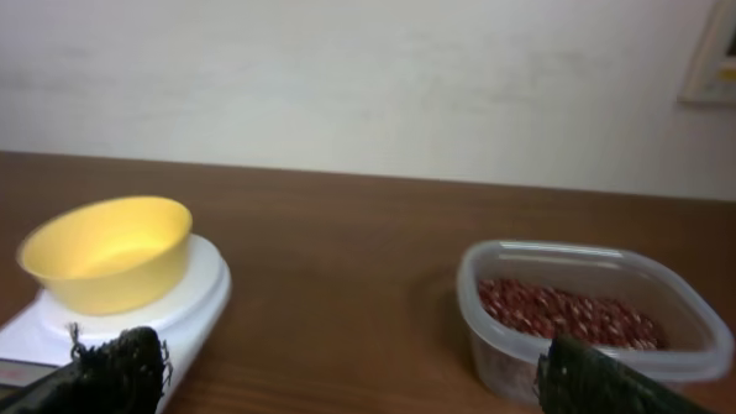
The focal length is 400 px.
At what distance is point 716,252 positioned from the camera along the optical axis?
0.47 m

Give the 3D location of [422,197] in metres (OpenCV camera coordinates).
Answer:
(0.078, -0.014, 0.577)

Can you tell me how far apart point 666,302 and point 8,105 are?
36.87 inches

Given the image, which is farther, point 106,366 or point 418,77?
point 418,77

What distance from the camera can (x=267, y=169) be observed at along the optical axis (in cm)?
65.1

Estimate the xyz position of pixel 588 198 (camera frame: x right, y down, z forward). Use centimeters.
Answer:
(31.9, -1.3, 58.7)

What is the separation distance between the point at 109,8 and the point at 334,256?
49.9cm

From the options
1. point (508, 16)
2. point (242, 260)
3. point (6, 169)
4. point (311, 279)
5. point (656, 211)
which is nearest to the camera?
point (311, 279)

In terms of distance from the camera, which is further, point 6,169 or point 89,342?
point 6,169

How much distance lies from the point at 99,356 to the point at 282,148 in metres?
0.58

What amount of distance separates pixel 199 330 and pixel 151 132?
0.46 meters

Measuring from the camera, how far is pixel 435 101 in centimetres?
57.7

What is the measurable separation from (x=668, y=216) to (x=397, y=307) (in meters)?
0.42

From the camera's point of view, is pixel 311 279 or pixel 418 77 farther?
pixel 418 77

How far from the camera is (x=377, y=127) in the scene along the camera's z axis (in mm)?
604

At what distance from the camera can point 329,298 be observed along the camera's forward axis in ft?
1.25

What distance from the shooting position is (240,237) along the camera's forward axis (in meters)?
0.47

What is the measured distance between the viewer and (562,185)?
61.2 centimetres

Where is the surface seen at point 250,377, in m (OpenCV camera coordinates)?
(-0.089, 0.129, 0.300)

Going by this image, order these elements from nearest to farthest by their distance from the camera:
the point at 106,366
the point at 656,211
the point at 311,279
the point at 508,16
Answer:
the point at 106,366 → the point at 311,279 → the point at 508,16 → the point at 656,211

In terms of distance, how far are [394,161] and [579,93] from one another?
27.2cm

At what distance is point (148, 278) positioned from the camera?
29.2 centimetres

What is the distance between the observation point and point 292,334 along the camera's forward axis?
0.34 metres
